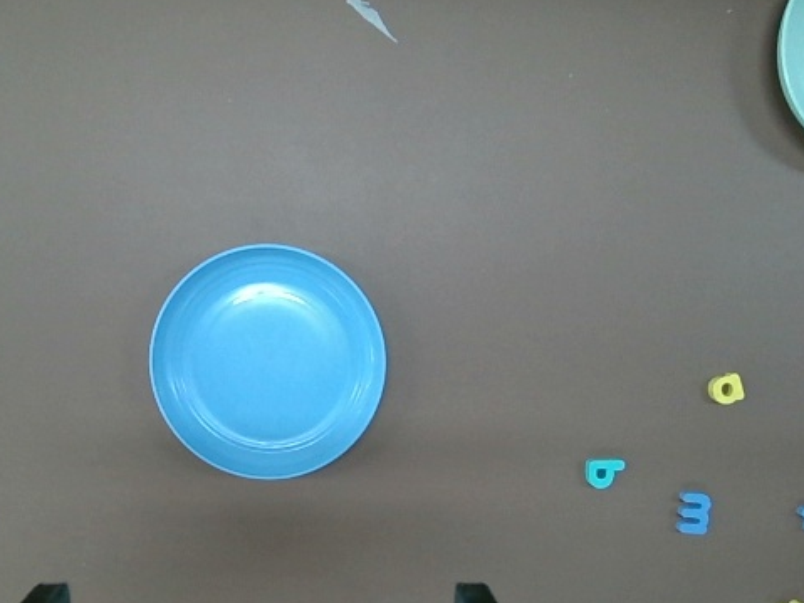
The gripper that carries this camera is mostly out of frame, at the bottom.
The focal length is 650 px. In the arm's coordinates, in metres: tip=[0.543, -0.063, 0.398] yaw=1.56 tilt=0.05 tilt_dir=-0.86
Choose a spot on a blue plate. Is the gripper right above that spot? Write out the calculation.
Blue plate: pixel (267, 361)
Spot straight below the gripper: (310, 368)
Error right in the picture: about -0.037 m
Error up in the picture: about 0.007 m
Picture right, in the arm's axes = (cos(yaw), sin(yaw)) = (cos(1.56), sin(1.56)) = (0.011, 1.000)
Picture up, in the arm's axes = (-sin(yaw), cos(yaw)) = (-1.000, 0.011)
Move = error right * picture right + error up * picture up = -0.037 * (0.011, 1.000) + 0.007 * (-1.000, 0.011) = (-0.007, -0.037) m
New position = tip + move = (0.543, -0.063) + (-0.007, -0.037) = (0.536, -0.100) m
Distance to move = sqrt((-0.007)^2 + (-0.037)^2) = 0.038 m
Lined up (within 0.02 m)? 0.038 >= 0.02, so no
